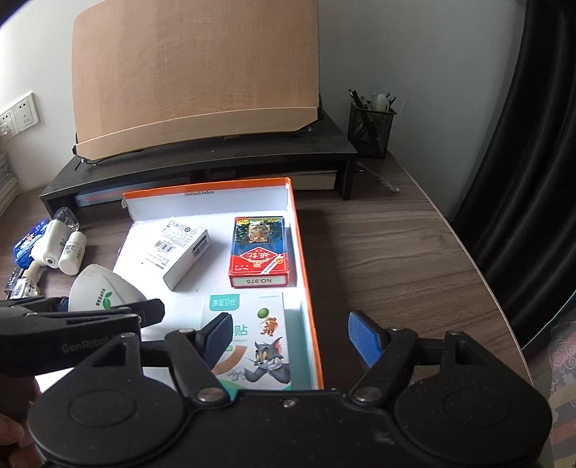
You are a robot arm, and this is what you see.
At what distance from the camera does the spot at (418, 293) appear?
Around 26.6 cm.

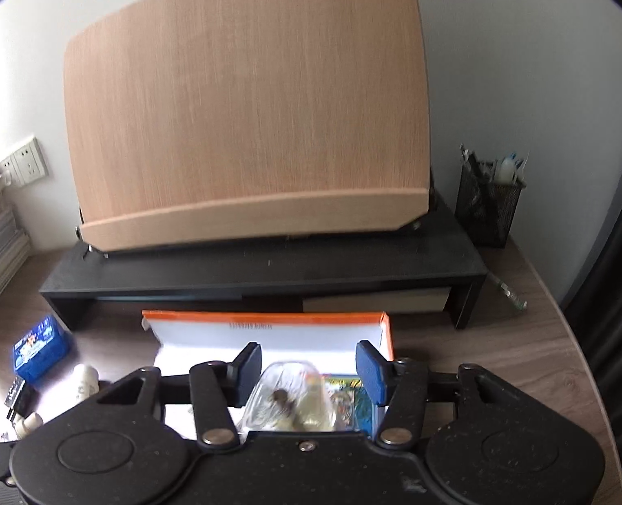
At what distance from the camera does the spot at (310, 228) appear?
Around 27.4 cm.

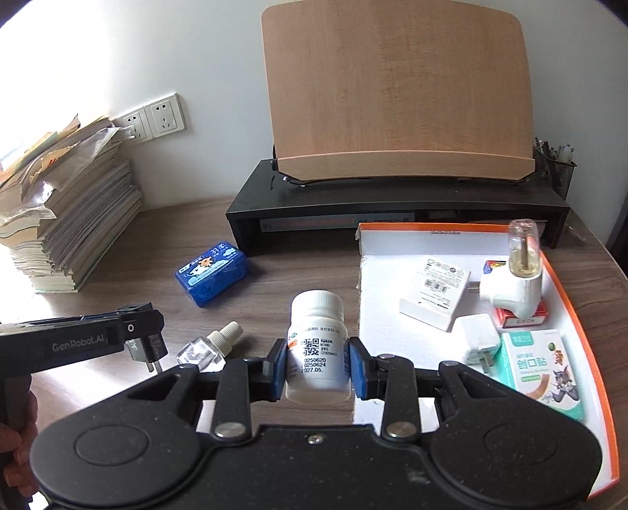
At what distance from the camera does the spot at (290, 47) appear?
Around 31.0 cm.

